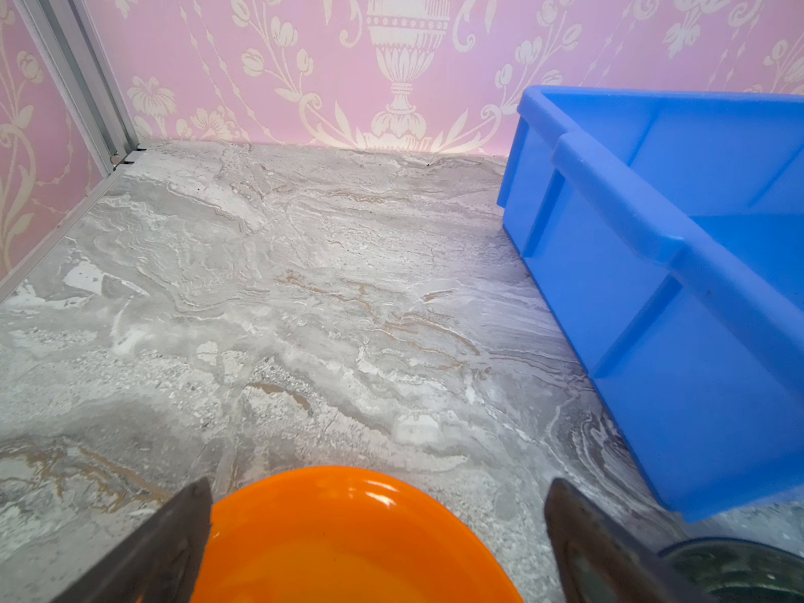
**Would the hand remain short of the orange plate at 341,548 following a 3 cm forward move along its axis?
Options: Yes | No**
No

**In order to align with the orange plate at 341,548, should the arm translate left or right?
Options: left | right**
left

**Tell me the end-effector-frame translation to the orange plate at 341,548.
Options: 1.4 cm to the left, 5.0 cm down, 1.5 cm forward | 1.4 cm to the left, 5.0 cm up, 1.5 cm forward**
1.4 cm to the left, 5.0 cm down, 1.5 cm forward

